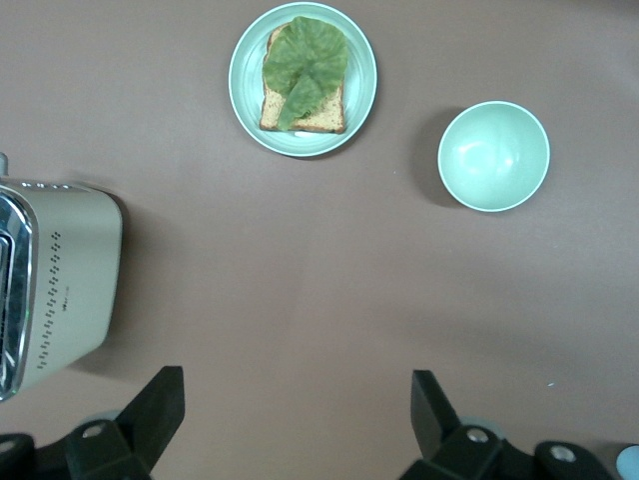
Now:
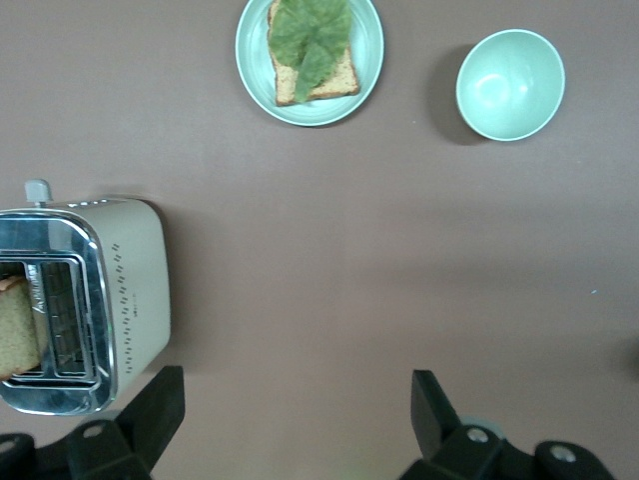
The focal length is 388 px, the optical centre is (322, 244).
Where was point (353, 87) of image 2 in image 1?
[339, 126]
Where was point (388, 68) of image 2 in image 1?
[378, 114]
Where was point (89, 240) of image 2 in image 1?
[25, 223]
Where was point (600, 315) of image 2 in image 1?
[554, 410]
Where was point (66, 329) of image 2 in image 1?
out of view
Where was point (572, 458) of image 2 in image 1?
on the gripper
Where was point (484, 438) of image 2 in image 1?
on the gripper
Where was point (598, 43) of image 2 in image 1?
[591, 133]
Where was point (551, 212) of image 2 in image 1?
[519, 292]
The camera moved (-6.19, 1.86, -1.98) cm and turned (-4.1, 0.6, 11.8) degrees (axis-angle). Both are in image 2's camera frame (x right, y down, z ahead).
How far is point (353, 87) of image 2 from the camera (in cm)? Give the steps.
In image 1: (339, 126)
Lens distortion: small
With the camera's turn undone = (339, 126) rotated by (4.1, -0.6, -11.8) degrees = (307, 95)
Disparity in x = 307 − 353 = -46 px
Pixels from centre = 307 − 322 = -15 px
Depth = (focal length × move right − pixels from centre × move ahead) ÷ disparity = (388 × (-6.19) − (-15) × (-1.98)) ÷ (-46) = (-2401.72 − 29.7) ÷ (-46) = -2431.42 ÷ (-46) = 52.9 cm
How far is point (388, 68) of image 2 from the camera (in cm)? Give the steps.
In image 1: (378, 114)
Lens distortion: small
With the camera's turn undone = (378, 114) rotated by (4.1, -0.6, -11.8) degrees = (344, 74)
Disparity in x = 344 − 388 = -44 px
Pixels from centre = 344 − 322 = 22 px
Depth = (focal length × move right − pixels from centre × move ahead) ÷ disparity = (388 × (-6.19) − 22 × (-1.98)) ÷ (-44) = (-2401.72 − (-43.56)) ÷ (-44) = -2358.16 ÷ (-44) = 53.6 cm
